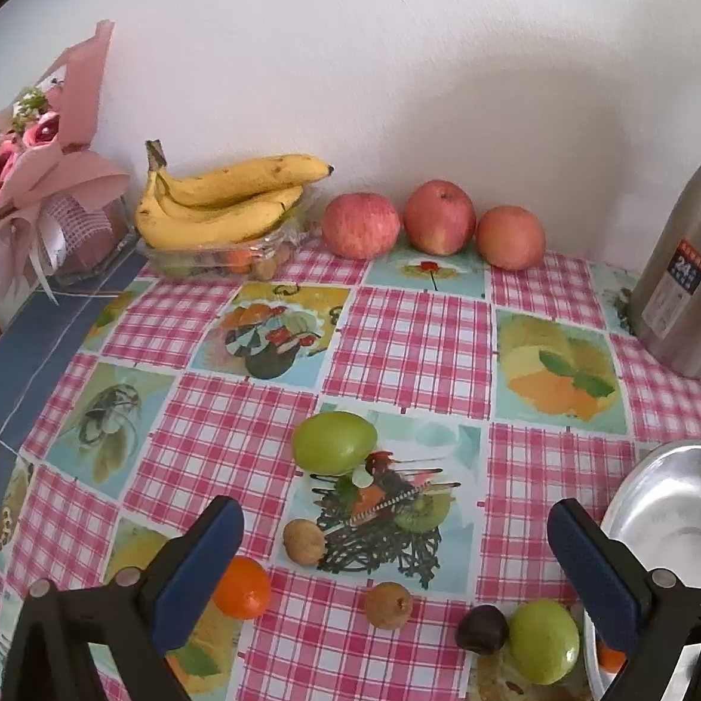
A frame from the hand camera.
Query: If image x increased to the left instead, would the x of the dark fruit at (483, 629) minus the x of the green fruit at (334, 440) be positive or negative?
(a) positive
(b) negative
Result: b
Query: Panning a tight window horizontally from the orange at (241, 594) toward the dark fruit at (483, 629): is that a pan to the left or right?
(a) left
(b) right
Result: b
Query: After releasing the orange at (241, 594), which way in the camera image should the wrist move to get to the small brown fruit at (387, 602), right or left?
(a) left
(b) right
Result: b
